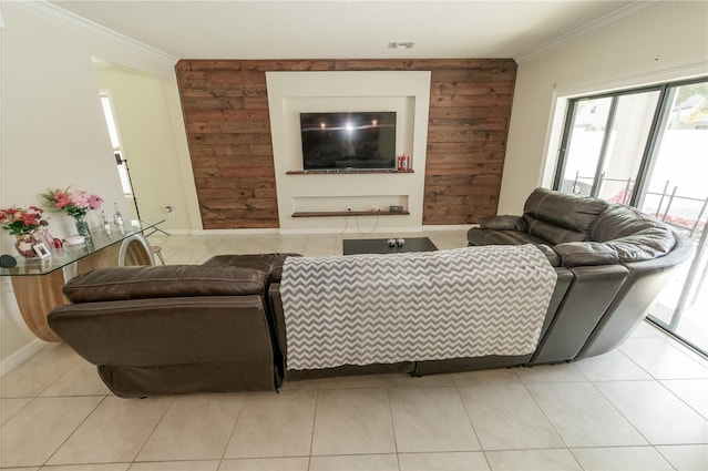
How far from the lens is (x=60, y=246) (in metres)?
2.00

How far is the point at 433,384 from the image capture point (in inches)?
66.5

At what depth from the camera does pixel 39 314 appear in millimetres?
1889

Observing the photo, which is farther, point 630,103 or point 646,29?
point 630,103

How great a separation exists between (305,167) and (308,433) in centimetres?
340

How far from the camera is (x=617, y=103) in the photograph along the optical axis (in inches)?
108

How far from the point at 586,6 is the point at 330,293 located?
9.99 feet

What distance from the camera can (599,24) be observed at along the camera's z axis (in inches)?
100

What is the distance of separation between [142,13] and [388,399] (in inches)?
136

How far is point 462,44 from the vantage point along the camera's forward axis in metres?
3.25

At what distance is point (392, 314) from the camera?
53.7 inches

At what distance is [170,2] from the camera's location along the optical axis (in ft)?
7.13

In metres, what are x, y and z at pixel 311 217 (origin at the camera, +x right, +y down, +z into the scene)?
(-0.65, -0.27, 4.36)

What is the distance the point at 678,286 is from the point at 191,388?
3651 mm

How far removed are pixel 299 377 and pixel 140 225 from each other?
7.16ft

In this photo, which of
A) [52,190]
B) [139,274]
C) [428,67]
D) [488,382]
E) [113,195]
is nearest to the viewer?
[139,274]

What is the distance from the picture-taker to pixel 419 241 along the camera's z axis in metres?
3.04

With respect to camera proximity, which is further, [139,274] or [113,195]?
[113,195]

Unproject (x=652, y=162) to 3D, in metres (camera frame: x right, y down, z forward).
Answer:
(2.42, -0.59, 2.31)

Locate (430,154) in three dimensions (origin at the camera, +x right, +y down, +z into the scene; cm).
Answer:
(112, -119, 416)

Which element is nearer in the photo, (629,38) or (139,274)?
(139,274)

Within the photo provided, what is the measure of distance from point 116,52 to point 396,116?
317cm

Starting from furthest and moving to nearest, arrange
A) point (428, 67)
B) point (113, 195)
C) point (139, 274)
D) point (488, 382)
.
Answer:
1. point (428, 67)
2. point (113, 195)
3. point (488, 382)
4. point (139, 274)
